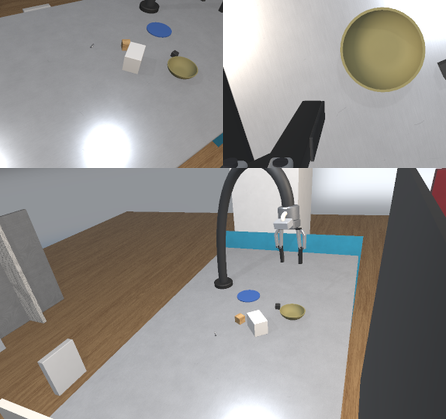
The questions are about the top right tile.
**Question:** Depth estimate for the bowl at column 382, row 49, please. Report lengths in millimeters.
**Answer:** approximately 359 mm

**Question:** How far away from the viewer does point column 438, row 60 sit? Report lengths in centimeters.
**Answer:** approximately 35.2 cm

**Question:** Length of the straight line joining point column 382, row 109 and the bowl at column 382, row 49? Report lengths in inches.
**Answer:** approximately 3.0 in

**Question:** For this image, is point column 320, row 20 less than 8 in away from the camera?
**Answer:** no

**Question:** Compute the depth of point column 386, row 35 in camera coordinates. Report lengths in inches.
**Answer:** approximately 14.0 in

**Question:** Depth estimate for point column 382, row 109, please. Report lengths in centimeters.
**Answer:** approximately 38.0 cm

